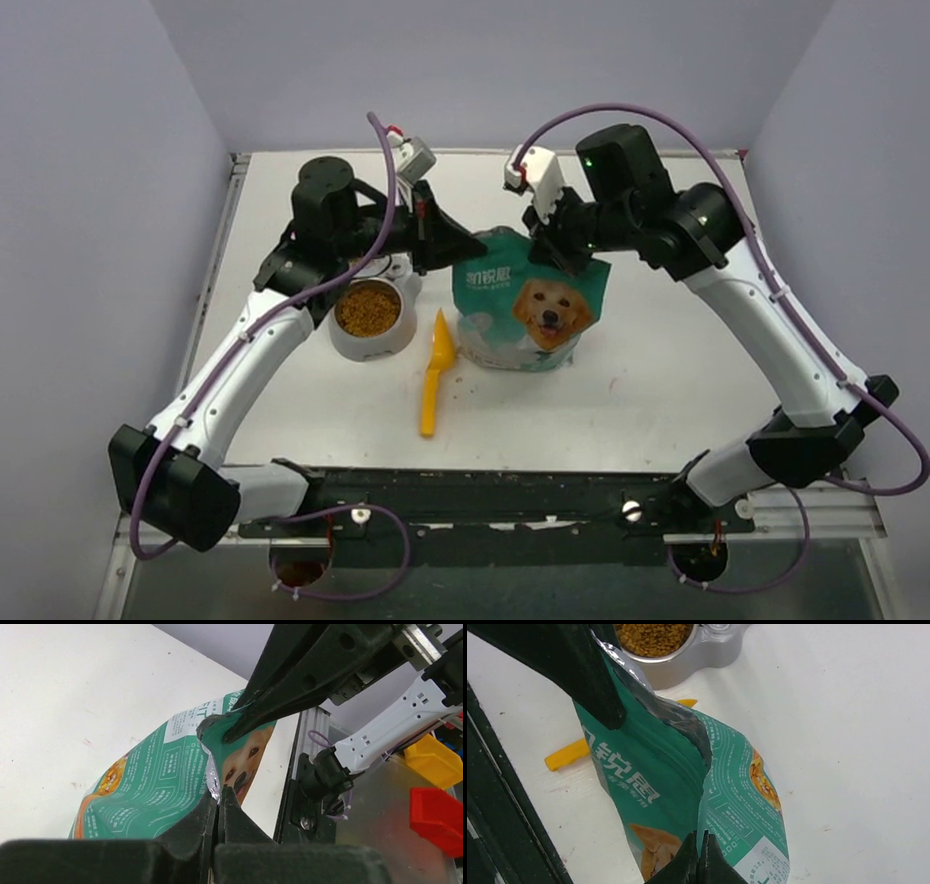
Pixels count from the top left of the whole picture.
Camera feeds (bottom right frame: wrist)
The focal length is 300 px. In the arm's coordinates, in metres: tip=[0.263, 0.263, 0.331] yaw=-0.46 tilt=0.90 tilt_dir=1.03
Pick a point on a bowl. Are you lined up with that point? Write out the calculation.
Bowl: at (724, 647)
Where the gripper would land, going straight down: (689, 816)
Offset right in the picture ≈ 0.051 m
Offset up in the picture ≈ 0.243 m
Picture right, in the arm's axes = (cos(yaw), sin(yaw)) = (cos(-0.46), sin(-0.46)) = (0.896, -0.444)
Picture up, in the arm's axes = (-sin(yaw), cos(yaw)) = (0.444, 0.896)
Move = offset right · picture right + offset up · picture up = 0.051 · (0.896, -0.444) + 0.243 · (0.444, 0.896) = (0.154, 0.195) m
New position = tip + move = (0.263, 0.263) + (0.154, 0.195) = (0.417, 0.458) m
Length of the move = √(0.154² + 0.195²) = 0.248 m
Lined up (within 0.02 m)? 0.248 ≥ 0.02, so no
